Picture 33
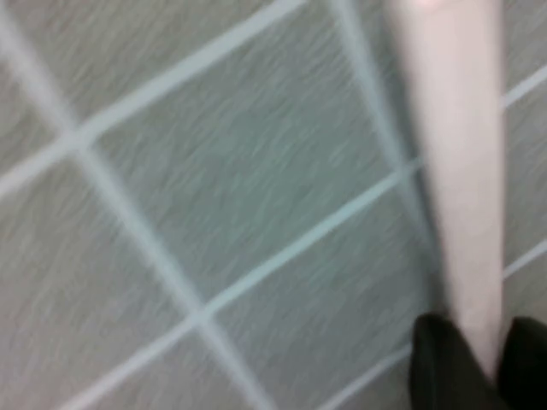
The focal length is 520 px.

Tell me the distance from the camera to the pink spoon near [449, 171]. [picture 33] roughly 9.9 cm
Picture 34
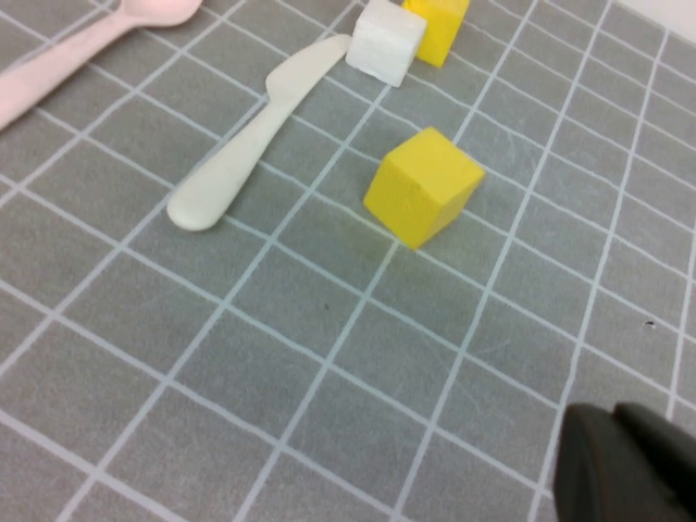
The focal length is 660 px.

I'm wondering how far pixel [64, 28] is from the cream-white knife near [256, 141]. roughly 11.4 cm
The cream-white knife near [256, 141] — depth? roughly 31.4 cm
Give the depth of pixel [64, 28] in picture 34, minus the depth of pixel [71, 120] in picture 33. 24.7 cm
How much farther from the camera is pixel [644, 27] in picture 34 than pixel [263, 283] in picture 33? 39.1 cm
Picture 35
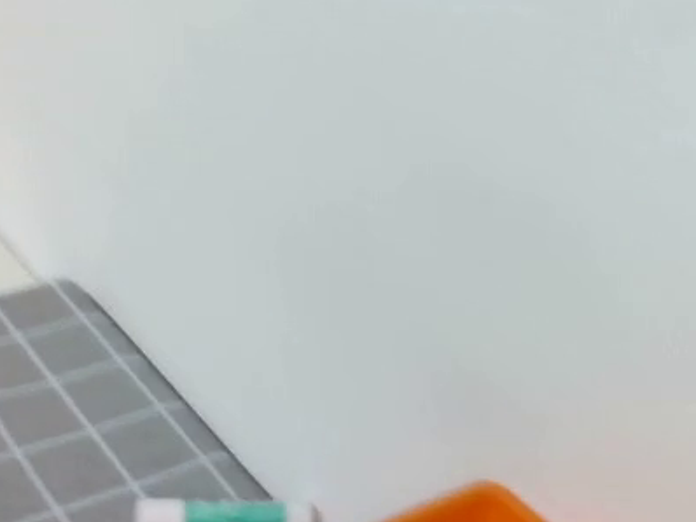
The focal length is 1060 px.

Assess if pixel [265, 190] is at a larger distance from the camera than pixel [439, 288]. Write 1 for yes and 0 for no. 1
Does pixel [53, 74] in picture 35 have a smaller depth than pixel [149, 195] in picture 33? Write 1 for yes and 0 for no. 0
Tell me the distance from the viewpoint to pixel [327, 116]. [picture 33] roughly 9.3 cm
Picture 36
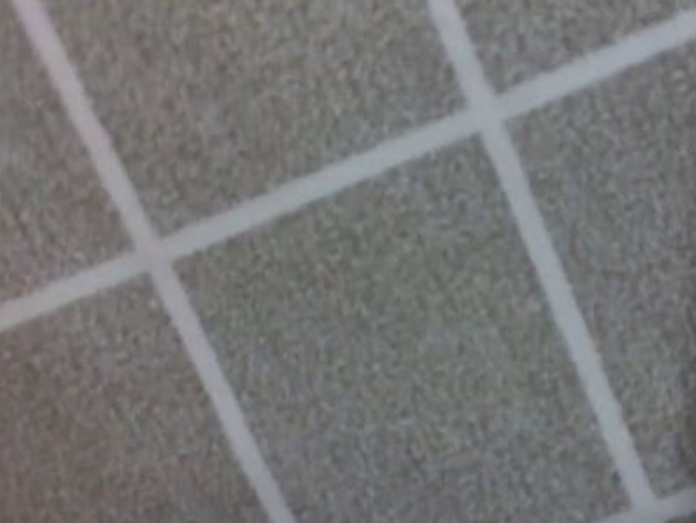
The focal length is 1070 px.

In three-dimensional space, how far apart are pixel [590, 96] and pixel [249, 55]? roughly 3.7 cm
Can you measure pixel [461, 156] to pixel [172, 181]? roughly 3.2 cm
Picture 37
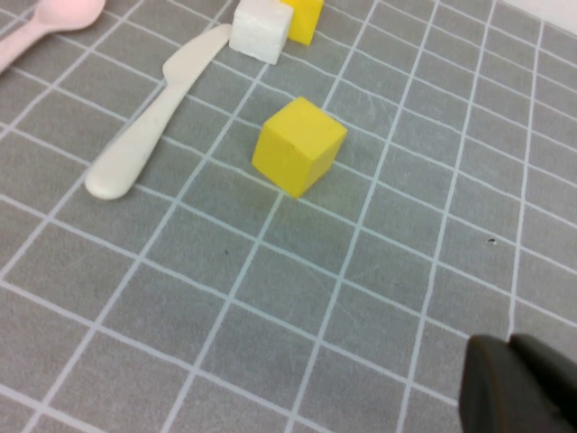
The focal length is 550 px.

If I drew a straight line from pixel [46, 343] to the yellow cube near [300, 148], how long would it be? roughly 15.4 cm
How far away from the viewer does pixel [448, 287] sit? roughly 30.9 cm
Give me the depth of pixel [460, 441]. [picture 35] roughly 43.0 cm
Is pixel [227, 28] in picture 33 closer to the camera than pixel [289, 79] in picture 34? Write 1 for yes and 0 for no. 1
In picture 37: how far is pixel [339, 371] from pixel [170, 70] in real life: roughly 21.1 cm
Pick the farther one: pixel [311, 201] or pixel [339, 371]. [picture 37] pixel [311, 201]
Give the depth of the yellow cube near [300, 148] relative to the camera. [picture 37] roughly 29.1 cm
